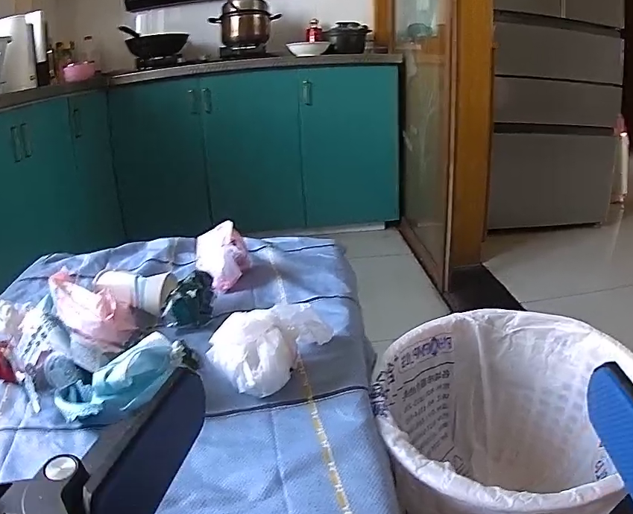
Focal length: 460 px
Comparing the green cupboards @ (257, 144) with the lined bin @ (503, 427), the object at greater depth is the green cupboards.
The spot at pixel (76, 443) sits one foot from the camera.
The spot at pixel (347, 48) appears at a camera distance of six feet.
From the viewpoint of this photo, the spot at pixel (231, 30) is six feet away.
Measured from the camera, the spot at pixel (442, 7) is four feet away.
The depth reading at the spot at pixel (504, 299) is five feet.
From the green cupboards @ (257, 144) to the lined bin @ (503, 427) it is five feet.
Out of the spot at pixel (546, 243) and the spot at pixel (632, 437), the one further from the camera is the spot at pixel (546, 243).
